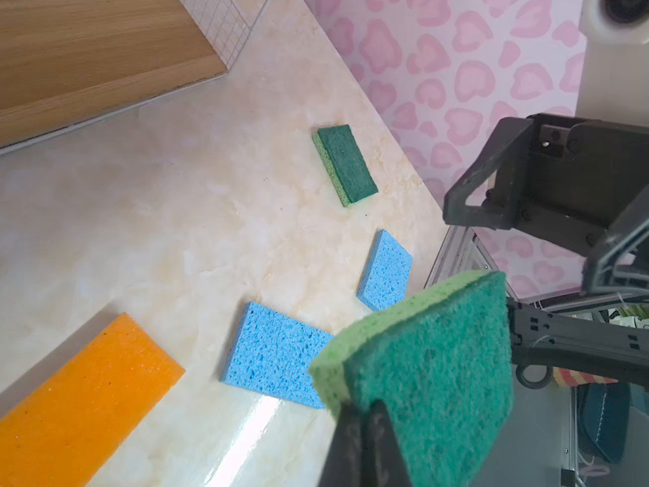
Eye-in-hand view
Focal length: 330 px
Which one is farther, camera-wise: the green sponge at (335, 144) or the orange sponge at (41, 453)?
The green sponge, I'd say.
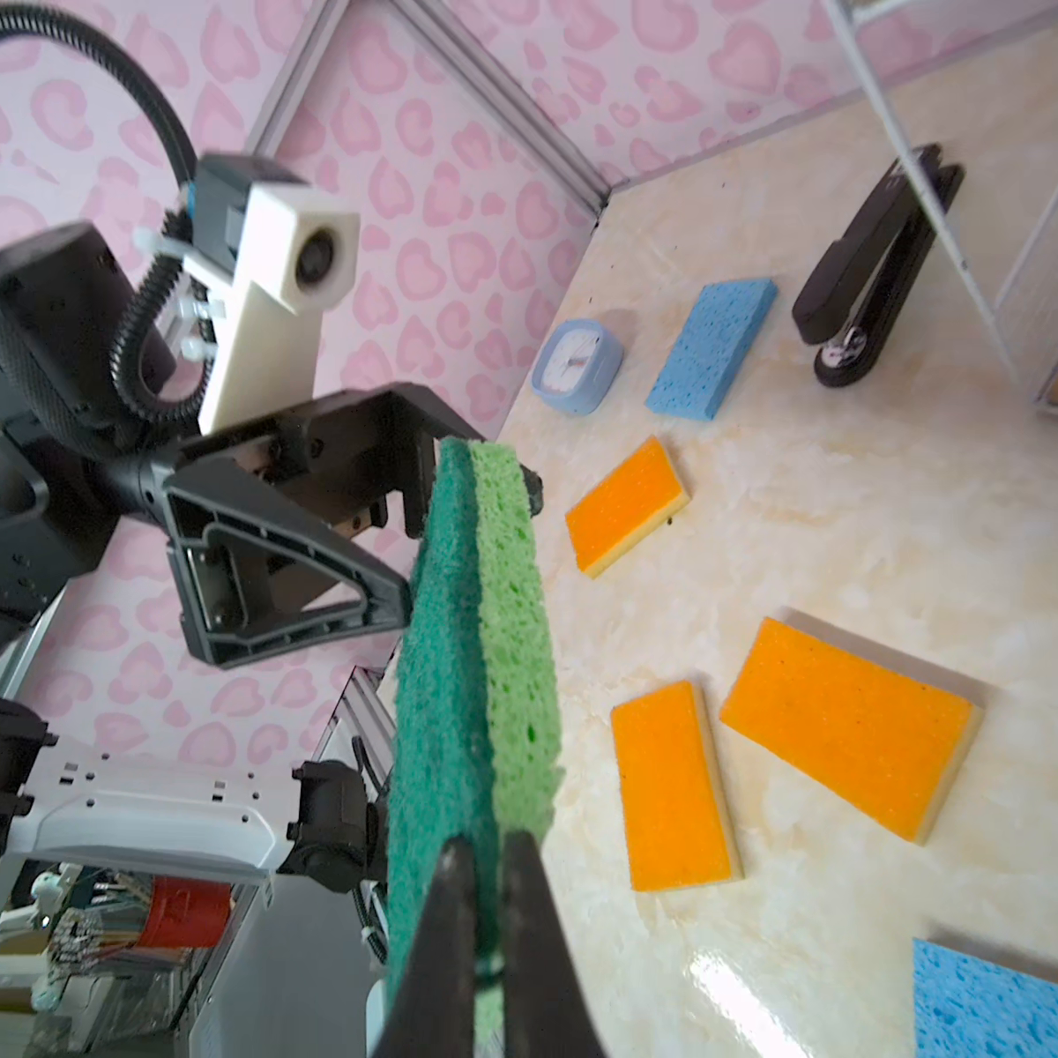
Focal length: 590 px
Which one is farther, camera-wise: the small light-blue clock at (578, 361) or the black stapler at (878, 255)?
The small light-blue clock, I'd say.
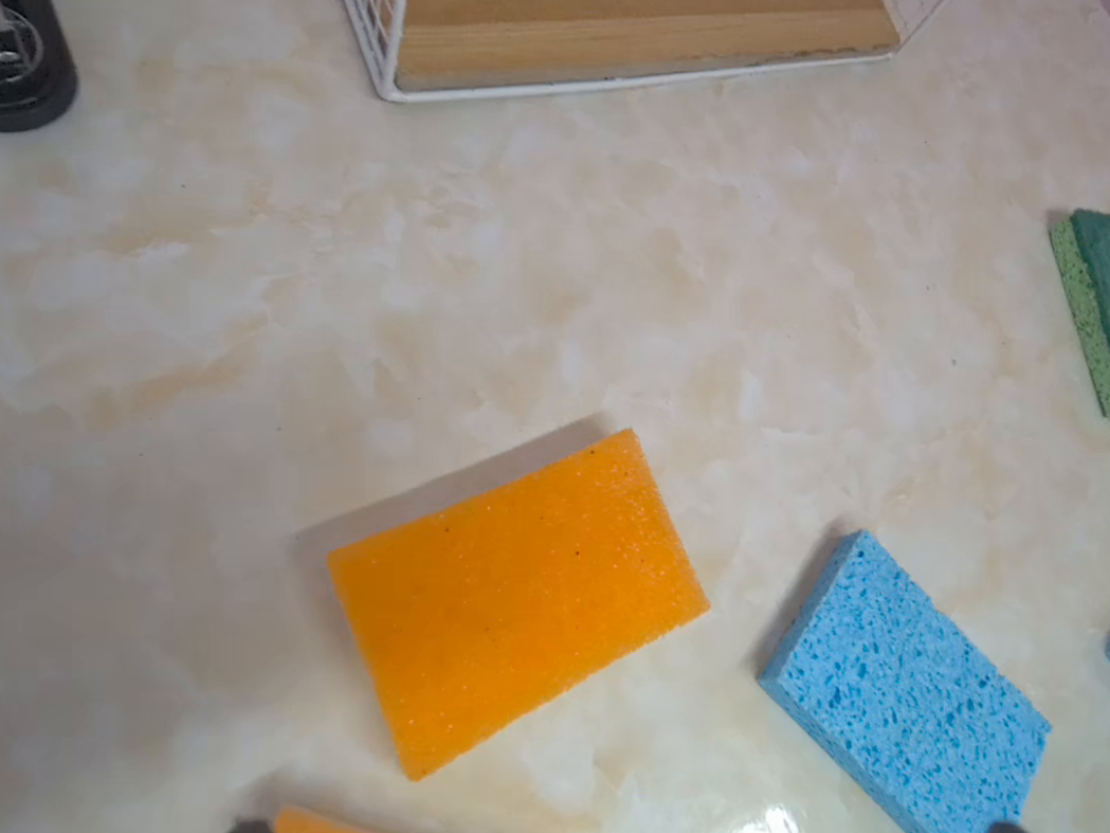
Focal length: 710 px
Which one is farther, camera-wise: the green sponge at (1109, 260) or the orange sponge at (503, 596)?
The green sponge, I'd say.
